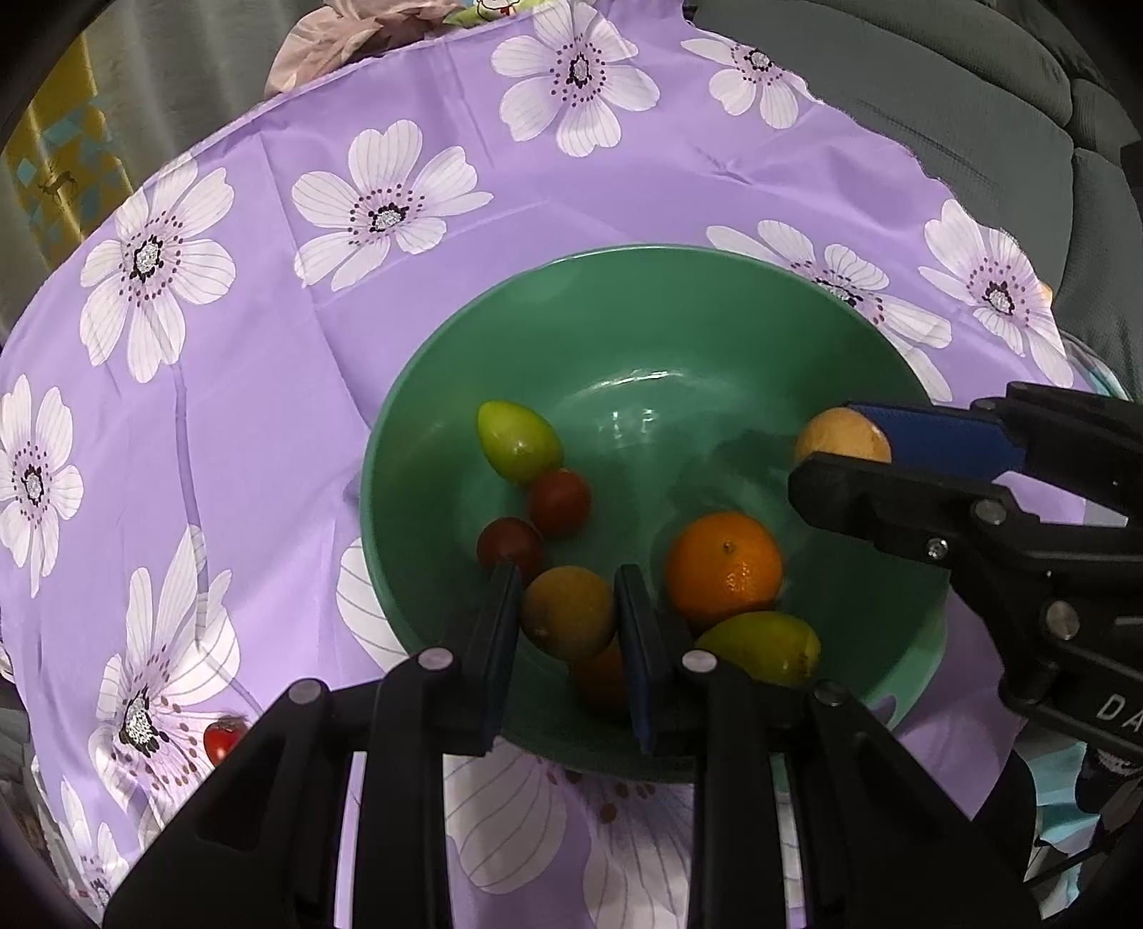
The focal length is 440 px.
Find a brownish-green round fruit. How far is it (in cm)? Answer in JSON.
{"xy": [565, 611], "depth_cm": 10.3}
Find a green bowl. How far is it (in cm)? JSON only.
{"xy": [676, 372], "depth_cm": 22.2}
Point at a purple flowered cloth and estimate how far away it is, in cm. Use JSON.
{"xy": [696, 149], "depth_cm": 45.3}
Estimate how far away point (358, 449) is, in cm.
21.3
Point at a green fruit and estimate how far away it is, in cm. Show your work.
Position in the image: (521, 446)
Edge pixels: (484, 454), (547, 421)
Size in pixels = √((547 − 484)² + (454 − 421)²) = 71 px
Physical size ≈ 3.2 cm
Distance from the camera = focal length × physical size ÷ size in pixels = 440 × 3.2 ÷ 71 = 19.8 cm
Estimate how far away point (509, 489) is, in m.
0.203
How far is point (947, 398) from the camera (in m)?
0.225
